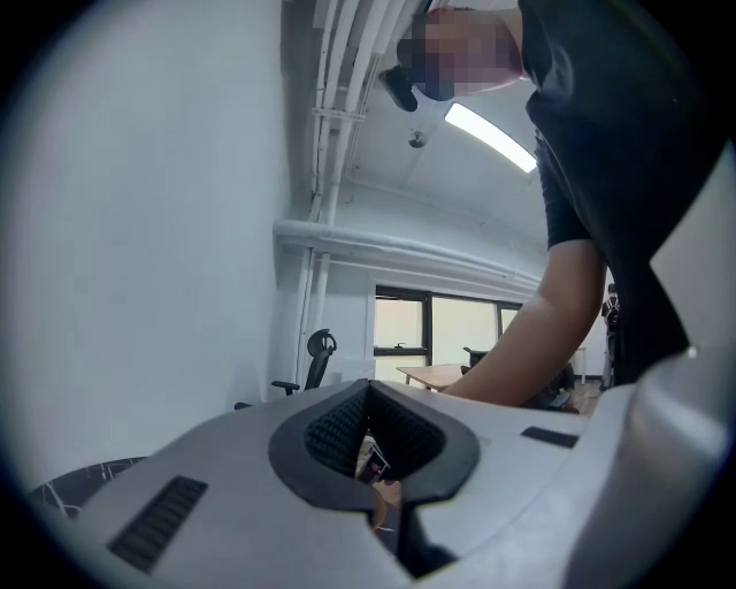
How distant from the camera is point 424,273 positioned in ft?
7.802

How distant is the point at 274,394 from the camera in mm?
1653

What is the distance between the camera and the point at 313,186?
5.917 feet

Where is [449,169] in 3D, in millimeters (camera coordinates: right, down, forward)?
(1183, -1807, 2020)

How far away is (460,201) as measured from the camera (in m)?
2.532

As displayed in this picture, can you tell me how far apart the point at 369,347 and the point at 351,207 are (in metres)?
1.798

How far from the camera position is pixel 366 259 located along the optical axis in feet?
7.128

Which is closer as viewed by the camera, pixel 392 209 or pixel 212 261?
pixel 212 261

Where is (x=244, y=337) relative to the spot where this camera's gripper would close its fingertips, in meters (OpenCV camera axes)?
(-0.917, 0.261, 1.006)

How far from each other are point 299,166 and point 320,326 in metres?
1.992

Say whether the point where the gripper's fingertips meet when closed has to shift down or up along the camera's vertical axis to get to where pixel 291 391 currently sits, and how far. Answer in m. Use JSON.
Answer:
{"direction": "down", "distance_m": 0.782}

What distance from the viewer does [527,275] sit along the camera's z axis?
2.260 metres

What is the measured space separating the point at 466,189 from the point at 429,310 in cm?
203.9

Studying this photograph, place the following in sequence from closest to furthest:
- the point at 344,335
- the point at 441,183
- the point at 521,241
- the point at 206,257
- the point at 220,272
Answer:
the point at 206,257 < the point at 220,272 < the point at 344,335 < the point at 441,183 < the point at 521,241

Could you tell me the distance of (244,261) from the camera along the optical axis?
3.391ft

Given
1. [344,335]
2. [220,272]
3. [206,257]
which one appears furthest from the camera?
[344,335]

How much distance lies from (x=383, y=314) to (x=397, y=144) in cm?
231.2

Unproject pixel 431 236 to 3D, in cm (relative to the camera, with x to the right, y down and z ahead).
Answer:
(93.5, -84.8, 231.8)

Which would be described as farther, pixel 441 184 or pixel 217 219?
pixel 441 184

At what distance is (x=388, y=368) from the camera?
2312 mm

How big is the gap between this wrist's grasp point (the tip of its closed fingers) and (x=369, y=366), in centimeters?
193.2

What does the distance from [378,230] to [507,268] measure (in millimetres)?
1977

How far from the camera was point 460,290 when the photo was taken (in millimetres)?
2589

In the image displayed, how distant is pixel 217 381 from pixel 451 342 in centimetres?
292.2

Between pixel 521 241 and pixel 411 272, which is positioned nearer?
pixel 411 272

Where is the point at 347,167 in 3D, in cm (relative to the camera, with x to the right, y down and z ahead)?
(-24.5, -169.6, 197.3)

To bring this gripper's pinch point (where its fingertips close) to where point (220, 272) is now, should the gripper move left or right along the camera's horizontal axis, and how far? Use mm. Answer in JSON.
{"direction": "left", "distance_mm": 800}
